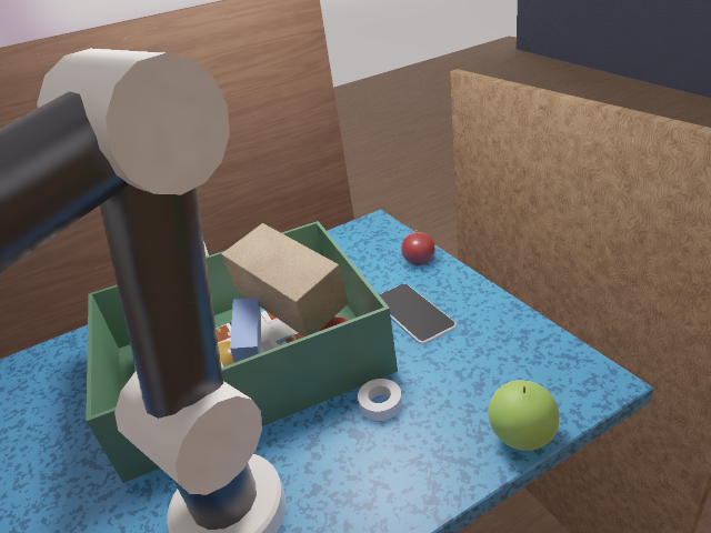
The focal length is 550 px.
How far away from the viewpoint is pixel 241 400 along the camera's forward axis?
53.4 cm

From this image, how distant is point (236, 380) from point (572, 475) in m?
1.040

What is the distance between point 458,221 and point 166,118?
1080 millimetres

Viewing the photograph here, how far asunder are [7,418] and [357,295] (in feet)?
1.880

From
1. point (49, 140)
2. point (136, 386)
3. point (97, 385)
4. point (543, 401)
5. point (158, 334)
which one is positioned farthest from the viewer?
point (97, 385)

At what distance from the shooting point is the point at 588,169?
96.8 centimetres

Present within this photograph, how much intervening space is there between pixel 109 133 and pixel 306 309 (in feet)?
1.355

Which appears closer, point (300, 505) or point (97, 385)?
point (300, 505)

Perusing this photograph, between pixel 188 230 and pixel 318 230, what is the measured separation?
21.20 inches

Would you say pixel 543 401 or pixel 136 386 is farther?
pixel 543 401

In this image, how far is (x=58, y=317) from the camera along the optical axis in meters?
1.171

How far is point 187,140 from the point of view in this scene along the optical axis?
413 millimetres

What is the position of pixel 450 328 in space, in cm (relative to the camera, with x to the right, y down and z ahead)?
(15.0, 9.8, 86.9)

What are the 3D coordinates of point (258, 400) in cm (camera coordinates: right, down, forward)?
(-13.1, 18.0, 73.7)

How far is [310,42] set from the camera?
118.7cm

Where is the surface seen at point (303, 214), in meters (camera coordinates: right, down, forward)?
(-0.128, -0.128, 1.363)

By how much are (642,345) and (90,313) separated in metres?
0.954

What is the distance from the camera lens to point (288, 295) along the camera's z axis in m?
0.728

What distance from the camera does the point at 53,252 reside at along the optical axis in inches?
43.73

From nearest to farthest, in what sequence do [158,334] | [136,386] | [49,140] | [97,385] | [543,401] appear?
[49,140] → [158,334] → [136,386] → [543,401] → [97,385]

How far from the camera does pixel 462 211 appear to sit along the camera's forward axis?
1.364 metres

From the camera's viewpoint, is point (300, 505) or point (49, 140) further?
point (300, 505)

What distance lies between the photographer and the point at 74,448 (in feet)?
2.550
